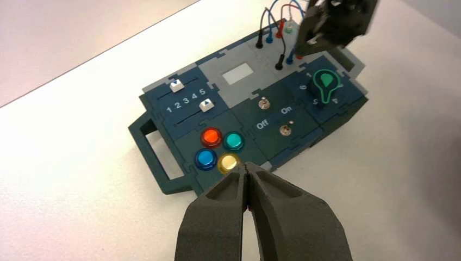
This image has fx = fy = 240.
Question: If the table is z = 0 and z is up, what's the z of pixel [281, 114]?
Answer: around 7.9 centimeters

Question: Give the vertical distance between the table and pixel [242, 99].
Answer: around 7.9 centimeters

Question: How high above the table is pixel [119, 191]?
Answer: around 0.0 centimeters

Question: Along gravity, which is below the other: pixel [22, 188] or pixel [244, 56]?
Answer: pixel [22, 188]

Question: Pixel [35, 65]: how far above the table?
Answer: around 4.1 centimeters

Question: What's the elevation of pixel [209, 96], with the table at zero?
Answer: around 8.0 centimeters

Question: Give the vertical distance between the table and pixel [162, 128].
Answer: around 8.0 centimeters

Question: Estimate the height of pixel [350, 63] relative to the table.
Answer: around 8.0 centimeters

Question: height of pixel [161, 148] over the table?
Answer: around 1.7 centimeters

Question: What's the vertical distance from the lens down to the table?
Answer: around 40.1 centimeters

